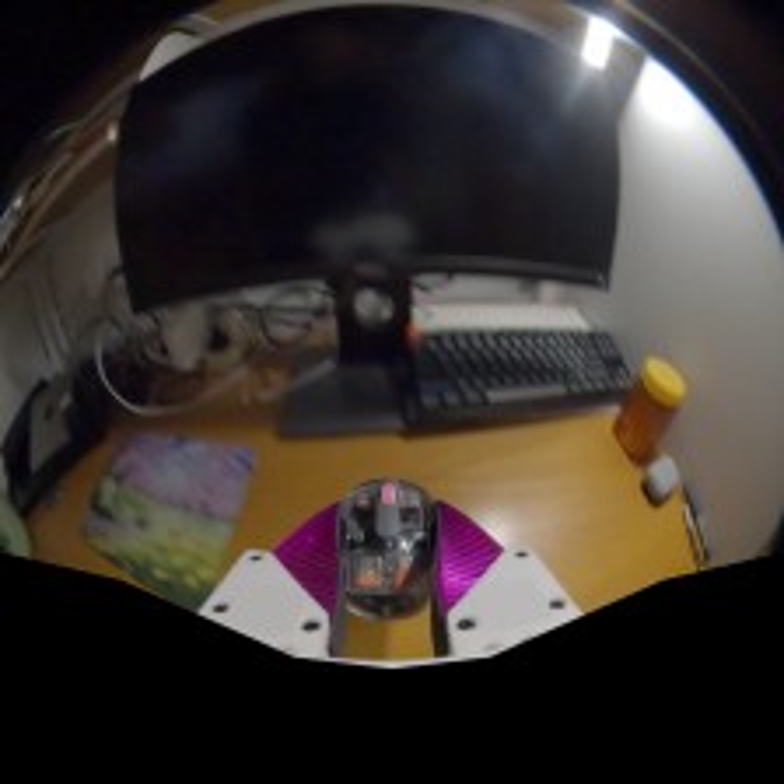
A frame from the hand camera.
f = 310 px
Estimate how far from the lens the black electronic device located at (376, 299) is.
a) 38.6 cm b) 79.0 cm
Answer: a
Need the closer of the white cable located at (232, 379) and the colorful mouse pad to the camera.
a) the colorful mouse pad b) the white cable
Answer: a
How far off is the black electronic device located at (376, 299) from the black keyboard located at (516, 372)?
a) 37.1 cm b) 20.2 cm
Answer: b
